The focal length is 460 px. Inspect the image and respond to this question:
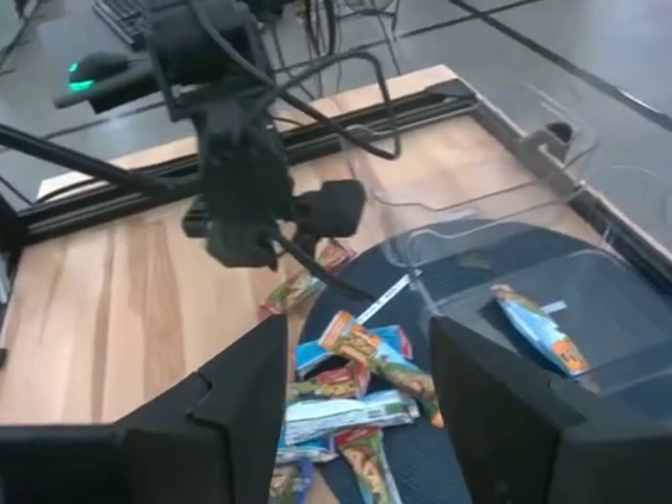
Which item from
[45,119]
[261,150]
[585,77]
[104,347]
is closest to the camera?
[261,150]

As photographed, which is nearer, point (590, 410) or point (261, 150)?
point (590, 410)

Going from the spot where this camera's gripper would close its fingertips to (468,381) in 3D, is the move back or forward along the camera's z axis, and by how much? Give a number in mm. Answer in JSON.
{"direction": "back", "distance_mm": 25}

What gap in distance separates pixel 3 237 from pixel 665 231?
0.835m

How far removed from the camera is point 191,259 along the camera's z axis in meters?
0.598

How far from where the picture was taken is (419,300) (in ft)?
1.643

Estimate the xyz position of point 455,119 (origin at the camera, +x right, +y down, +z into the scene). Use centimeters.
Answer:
(19.1, -21.2, 73.7)

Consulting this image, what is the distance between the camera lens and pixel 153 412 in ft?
0.199

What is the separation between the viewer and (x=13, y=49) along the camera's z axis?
4094 mm

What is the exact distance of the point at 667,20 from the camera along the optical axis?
2689 mm

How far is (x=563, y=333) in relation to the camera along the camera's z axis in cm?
41.9

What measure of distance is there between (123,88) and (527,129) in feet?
2.477

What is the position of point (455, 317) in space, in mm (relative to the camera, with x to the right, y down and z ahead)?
(123, 67, 476)

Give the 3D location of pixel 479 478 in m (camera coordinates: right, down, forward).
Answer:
(0.026, 0.040, 0.082)

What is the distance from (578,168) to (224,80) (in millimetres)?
463

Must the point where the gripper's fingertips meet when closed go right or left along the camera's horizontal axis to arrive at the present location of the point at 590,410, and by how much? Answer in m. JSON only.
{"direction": "right", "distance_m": 0.029}

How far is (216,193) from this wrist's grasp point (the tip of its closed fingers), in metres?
0.235

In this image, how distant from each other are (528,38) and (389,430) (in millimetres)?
3003

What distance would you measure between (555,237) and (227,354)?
0.531m

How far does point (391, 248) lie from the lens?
0.559 metres

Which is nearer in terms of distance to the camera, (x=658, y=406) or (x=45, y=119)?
(x=658, y=406)

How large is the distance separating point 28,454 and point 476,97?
79.9 centimetres

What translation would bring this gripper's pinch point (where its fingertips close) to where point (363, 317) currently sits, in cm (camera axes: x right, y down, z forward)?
(2.3, 5.1, 38.6)

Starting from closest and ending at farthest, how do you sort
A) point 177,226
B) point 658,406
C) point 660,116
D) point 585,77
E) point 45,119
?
1. point 658,406
2. point 177,226
3. point 660,116
4. point 585,77
5. point 45,119

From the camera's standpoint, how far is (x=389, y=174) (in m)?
0.663

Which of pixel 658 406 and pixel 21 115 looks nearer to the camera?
pixel 658 406

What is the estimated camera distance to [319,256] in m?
0.555
